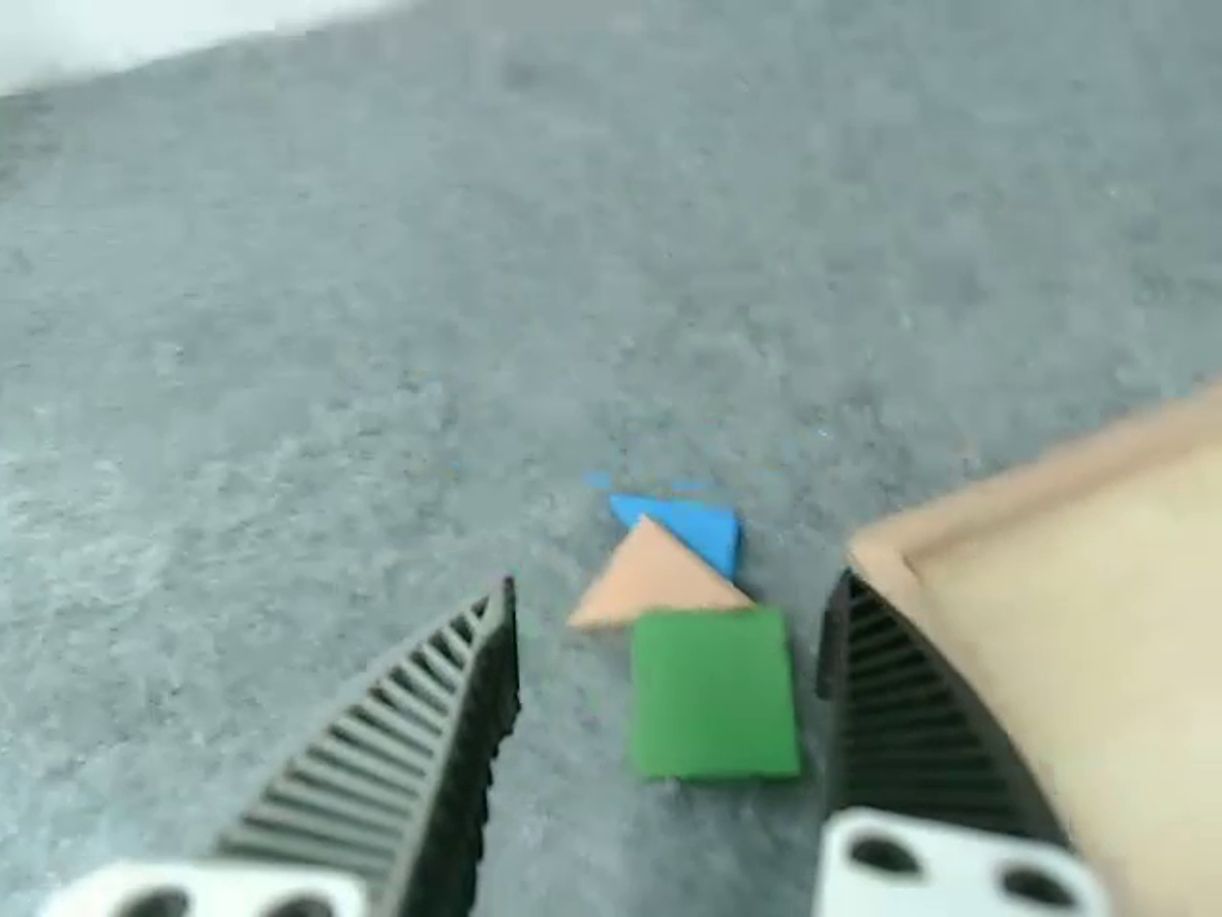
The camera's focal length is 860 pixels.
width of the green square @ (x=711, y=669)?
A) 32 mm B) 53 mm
A

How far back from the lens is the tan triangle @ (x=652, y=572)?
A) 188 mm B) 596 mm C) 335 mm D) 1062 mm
A

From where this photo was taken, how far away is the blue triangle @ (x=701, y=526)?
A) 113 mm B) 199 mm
B

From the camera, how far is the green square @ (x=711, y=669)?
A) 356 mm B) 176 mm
B

